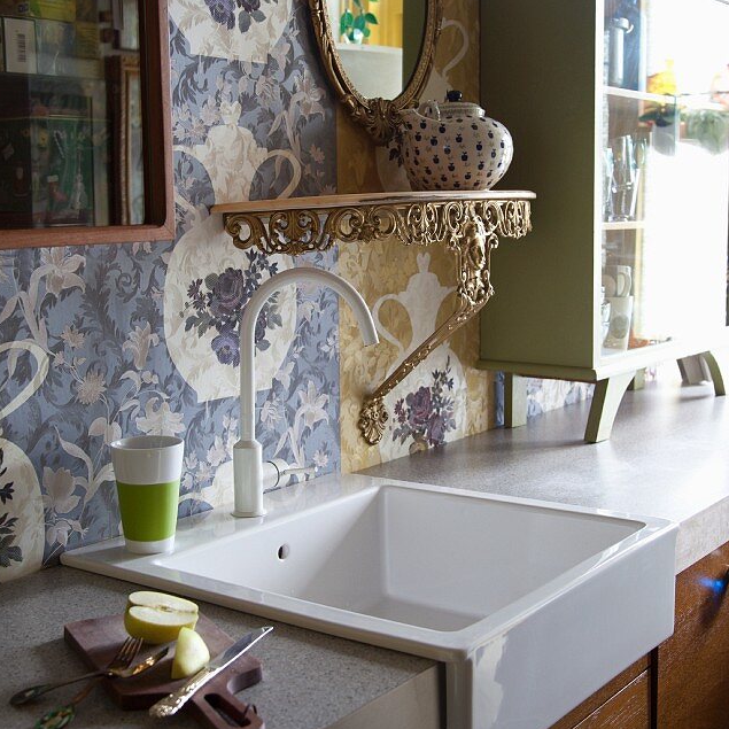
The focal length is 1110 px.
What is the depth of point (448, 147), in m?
1.80
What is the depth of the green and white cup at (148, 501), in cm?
139.8
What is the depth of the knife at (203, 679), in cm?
102.3
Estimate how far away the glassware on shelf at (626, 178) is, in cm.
221.5
